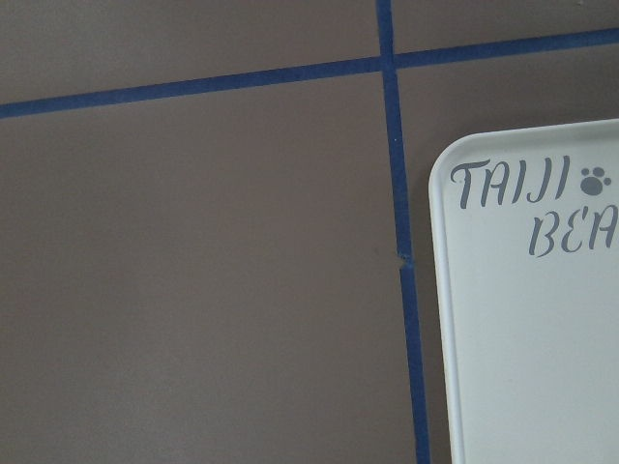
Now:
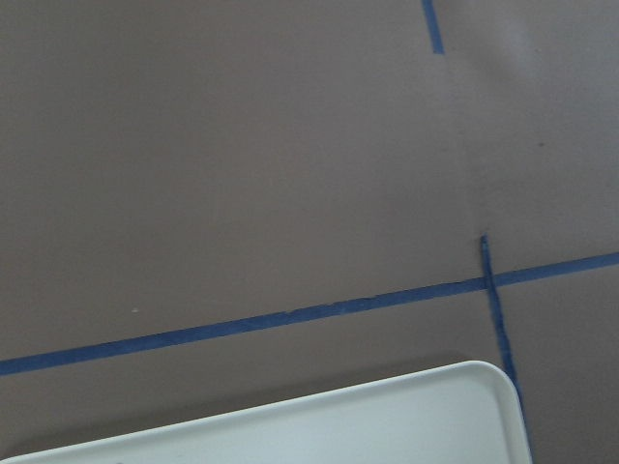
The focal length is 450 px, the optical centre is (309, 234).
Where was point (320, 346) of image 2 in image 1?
out of view
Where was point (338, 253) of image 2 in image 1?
out of view
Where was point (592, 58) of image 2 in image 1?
out of view
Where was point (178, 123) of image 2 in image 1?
out of view
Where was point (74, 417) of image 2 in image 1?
[516, 107]
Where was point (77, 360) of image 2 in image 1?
[519, 50]
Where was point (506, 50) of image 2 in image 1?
out of view
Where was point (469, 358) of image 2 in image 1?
out of view
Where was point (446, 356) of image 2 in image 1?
out of view
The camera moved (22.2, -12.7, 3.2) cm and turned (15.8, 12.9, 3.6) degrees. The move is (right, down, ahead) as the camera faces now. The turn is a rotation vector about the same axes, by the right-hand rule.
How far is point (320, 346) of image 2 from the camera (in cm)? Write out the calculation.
In image 1: out of view, so can't triangulate
Estimated depth ≈ 33.7 cm
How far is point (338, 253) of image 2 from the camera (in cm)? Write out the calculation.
In image 1: out of view, so can't triangulate
Estimated depth ≈ 35.4 cm
